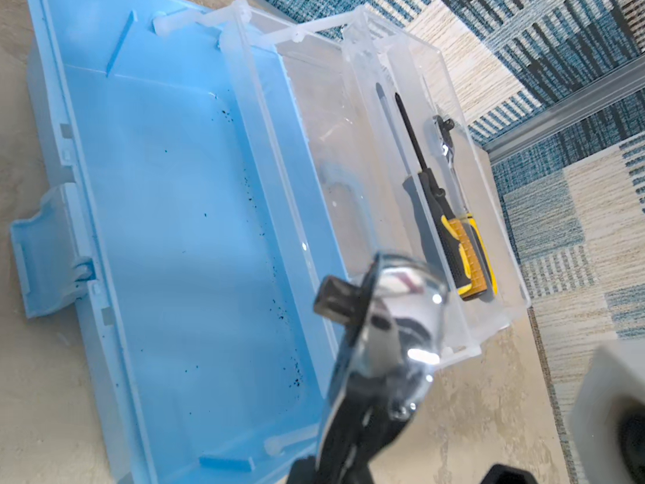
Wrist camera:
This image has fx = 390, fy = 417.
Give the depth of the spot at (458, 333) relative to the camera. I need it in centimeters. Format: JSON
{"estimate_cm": 24.7}
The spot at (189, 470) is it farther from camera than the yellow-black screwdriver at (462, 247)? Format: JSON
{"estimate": false}
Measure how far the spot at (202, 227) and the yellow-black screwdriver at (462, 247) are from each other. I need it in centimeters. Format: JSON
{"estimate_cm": 18.5}
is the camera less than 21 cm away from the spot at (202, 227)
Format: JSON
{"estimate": false}
